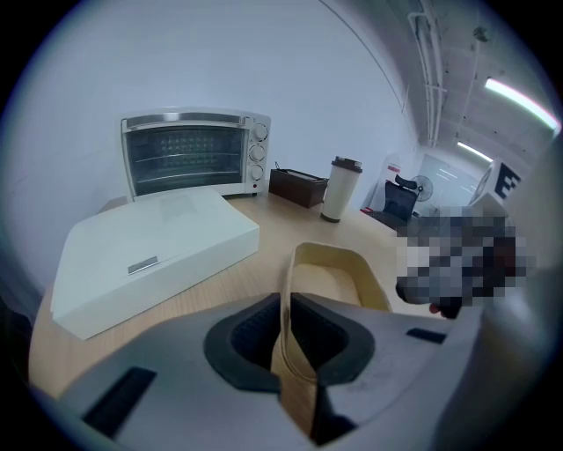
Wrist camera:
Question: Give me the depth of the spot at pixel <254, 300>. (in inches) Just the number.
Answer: 3.5

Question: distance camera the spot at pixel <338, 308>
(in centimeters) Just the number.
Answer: 7.2

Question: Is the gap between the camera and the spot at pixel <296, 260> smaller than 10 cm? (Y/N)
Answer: N

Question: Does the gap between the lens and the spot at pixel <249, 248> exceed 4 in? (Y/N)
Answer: Y

